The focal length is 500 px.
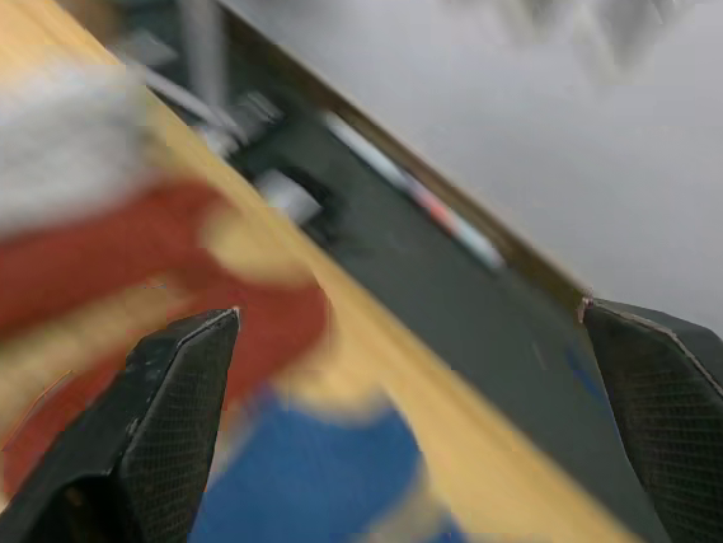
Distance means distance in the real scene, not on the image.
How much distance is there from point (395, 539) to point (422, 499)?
2.4 centimetres

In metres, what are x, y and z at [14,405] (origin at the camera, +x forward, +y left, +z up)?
(0.254, 0.177, -0.068)

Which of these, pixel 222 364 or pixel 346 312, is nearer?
pixel 222 364

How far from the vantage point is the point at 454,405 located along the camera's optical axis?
0.29 meters

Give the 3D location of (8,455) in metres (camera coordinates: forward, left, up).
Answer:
(0.235, 0.166, -0.087)

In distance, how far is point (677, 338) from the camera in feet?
0.24

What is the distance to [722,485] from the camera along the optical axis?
63 millimetres

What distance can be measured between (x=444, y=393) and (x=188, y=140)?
27.6 centimetres

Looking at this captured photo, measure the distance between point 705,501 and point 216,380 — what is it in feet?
0.26

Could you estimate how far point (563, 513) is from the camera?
0.26 m

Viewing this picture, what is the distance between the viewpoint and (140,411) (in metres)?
0.06

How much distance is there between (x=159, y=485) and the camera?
0.219 ft

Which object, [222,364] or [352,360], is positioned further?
[352,360]

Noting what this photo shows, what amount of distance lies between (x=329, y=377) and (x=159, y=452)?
22.5cm

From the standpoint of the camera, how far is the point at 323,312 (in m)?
0.32

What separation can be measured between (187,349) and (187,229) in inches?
11.19

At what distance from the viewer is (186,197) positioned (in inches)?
14.18

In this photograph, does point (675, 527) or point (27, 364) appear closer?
point (675, 527)

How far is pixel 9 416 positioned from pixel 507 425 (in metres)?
0.26

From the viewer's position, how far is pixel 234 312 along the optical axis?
0.10m

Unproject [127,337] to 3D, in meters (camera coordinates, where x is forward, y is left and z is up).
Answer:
(0.279, 0.131, -0.037)
